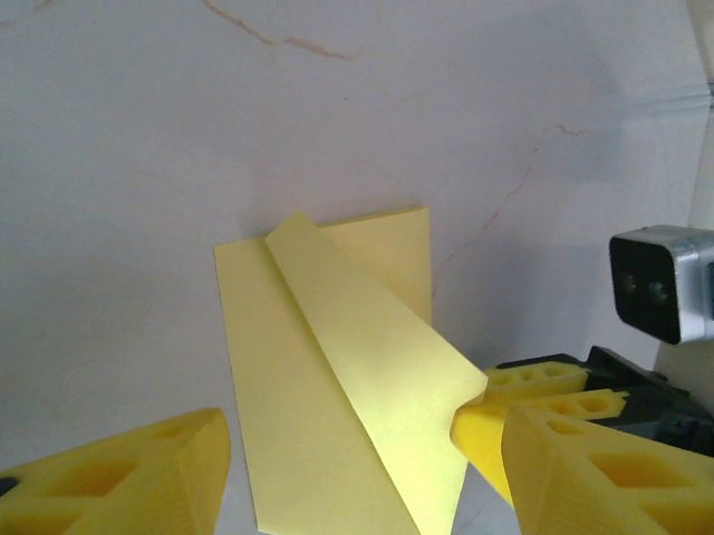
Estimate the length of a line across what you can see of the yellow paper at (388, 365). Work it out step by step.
Actual size ≈ 4.2 cm
Edges: (344, 389), (441, 337)
Apparent size = √((441 - 344)² + (389 - 337)²) = 110 px
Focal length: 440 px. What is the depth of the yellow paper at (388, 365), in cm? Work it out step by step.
Depth = focal length × actual size / apparent size = 440 × 4.2 / 110 = 16.8 cm
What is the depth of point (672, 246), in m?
0.17
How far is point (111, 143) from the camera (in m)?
0.10
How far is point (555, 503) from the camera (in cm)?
7.0
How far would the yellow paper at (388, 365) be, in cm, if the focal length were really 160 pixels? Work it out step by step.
Depth = focal length × actual size / apparent size = 160 × 4.2 / 110 = 6.1 cm
